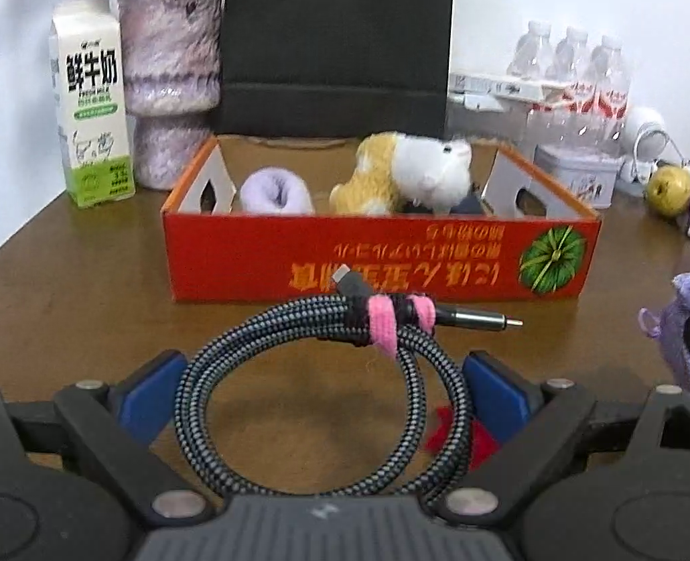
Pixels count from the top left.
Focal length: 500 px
nearer the camera? the plush toy at (418, 171) or the milk carton at (90, 104)
Use a full sentence.
The nearer to the camera, of the plush toy at (418, 171) and the milk carton at (90, 104), is the plush toy.
how far the plush toy at (418, 171) from the milk carton at (90, 104)
Use a full sentence.
The direct distance between the plush toy at (418, 171) and the milk carton at (90, 104) works out to 35.4 cm.
I'd like to know which is nearer the camera: the red cardboard box at (378, 262) or point (507, 196). Use a full sentence.
Checking the red cardboard box at (378, 262) against point (507, 196), the one with less depth is the red cardboard box at (378, 262).
The lilac roll at (274, 195) and the black paper bag at (337, 24): which one is nearer to the camera? Use a full sentence.
Of the lilac roll at (274, 195) and the black paper bag at (337, 24), the one in front from the camera's view is the lilac roll.
distance from camera to point (270, 218)? Use a full sentence.
Along the camera's viewing axis, point (270, 218) is 32.2 cm out.
Please tell me whether point (67, 220) or point (23, 57) is farther from the camera. Use a full sentence.
Of point (67, 220) and point (23, 57), the one sitting further away is point (23, 57).
Between the lilac roll at (274, 195) and the black paper bag at (337, 24), what's the distance? Use a full sentence.
Measured point to point, the lilac roll at (274, 195) and the black paper bag at (337, 24) are 23.5 cm apart.
What's the camera depth reading for point (663, 409)? Use a full sentence.
The camera sees point (663, 409) at a depth of 8.2 cm.
